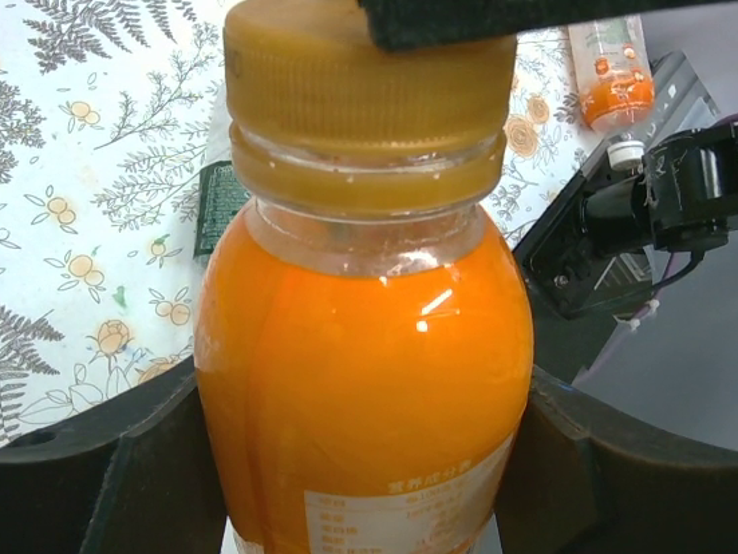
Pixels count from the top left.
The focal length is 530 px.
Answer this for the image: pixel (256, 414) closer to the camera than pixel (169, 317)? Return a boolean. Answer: True
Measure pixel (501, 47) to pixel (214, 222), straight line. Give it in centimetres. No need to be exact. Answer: 24 cm.
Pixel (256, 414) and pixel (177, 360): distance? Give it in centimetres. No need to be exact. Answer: 25 cm.
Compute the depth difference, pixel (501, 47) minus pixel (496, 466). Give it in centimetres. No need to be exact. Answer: -3 cm.
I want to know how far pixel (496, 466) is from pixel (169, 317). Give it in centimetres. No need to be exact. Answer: 26 cm.
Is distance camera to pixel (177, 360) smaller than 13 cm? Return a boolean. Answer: False
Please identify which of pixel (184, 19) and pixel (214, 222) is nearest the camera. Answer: Pixel (214, 222).
